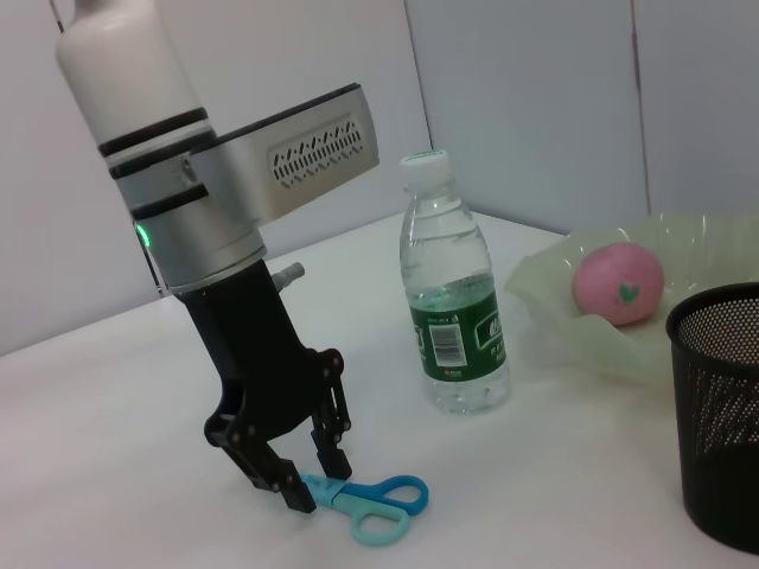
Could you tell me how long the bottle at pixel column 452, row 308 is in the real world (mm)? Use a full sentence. The overall length of the bottle at pixel column 452, row 308 works out to 179 mm.
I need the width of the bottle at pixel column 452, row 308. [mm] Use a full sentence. The span of the bottle at pixel column 452, row 308 from edge to edge is 58 mm.
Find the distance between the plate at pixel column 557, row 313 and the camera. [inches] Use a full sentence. Relative to the camera, the plate at pixel column 557, row 313 sits at a depth of 21.4 in.
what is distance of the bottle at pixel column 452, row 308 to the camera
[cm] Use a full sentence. In this image, the depth of the bottle at pixel column 452, row 308 is roughly 46.2 cm.
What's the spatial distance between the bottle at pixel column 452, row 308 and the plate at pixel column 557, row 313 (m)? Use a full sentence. Between the bottle at pixel column 452, row 308 and the plate at pixel column 557, row 313, the distance is 0.118 m.
